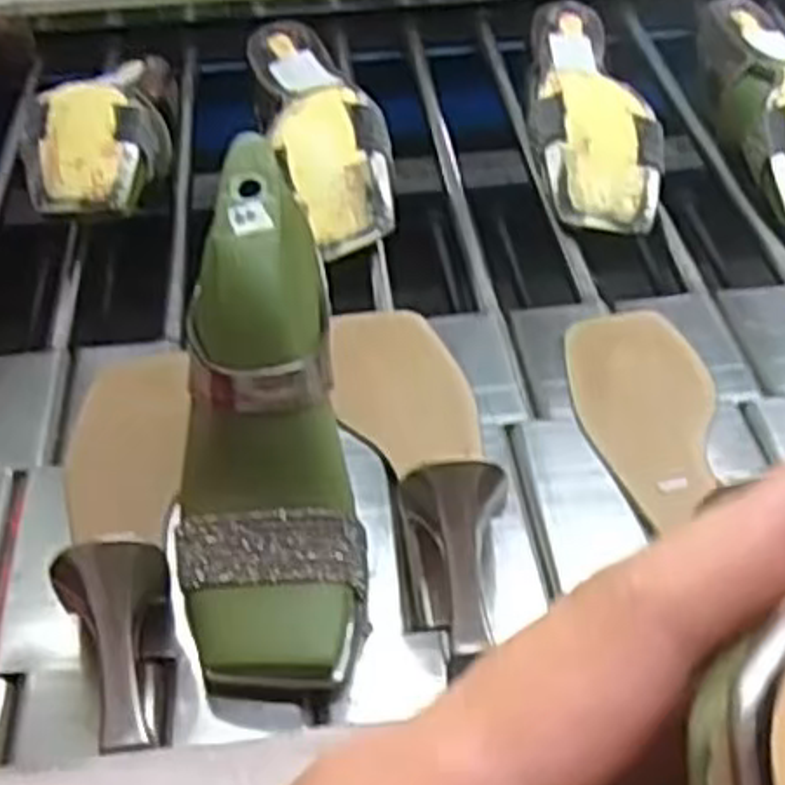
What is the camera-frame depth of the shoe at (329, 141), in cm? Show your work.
Opposite edges: (277, 21), (378, 242)
Real size across the view ≈ 16.6 cm
Size in the image = √((378 - 277)² + (242 - 21)²) = 243 px
Focal length ≈ 1100 px
Depth = focal length × real size / size in the image = 1100 × 16.6 / 243 = 75.1 cm
